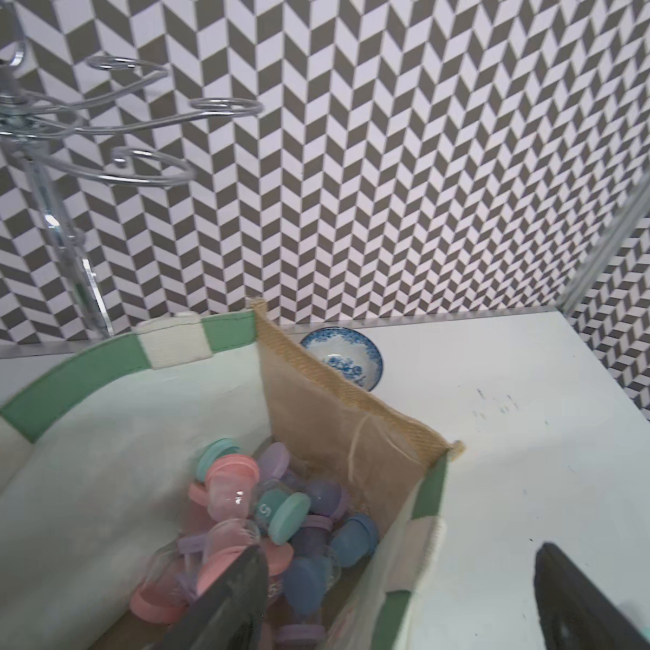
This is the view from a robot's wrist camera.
the lilac cap at pixel (272,461) lateral side relative to the gripper: left
fingers to the lilac cap at pixel (272,461) forward along the tool axis: 204 mm
